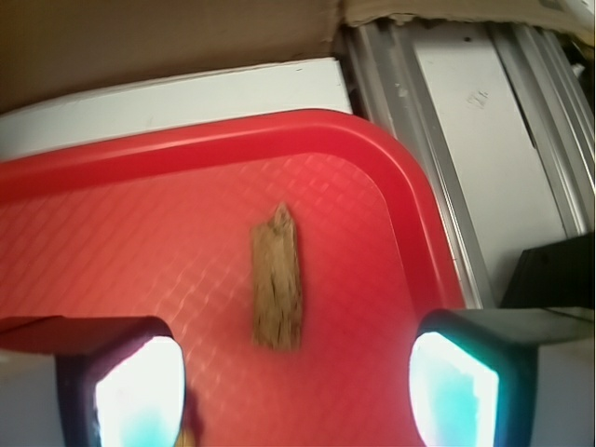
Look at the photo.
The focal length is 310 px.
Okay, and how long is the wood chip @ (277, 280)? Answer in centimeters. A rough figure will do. I'd put the wood chip @ (277, 280) at 6 cm.
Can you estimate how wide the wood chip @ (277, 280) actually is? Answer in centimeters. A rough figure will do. I'd put it at 2 cm.
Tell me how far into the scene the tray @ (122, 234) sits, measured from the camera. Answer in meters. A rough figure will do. Around 0.15 m.
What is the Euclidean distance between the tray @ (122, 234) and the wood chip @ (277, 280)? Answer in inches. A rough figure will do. I get 3 in.
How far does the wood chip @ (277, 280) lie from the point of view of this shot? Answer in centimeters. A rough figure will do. That's 13 cm.
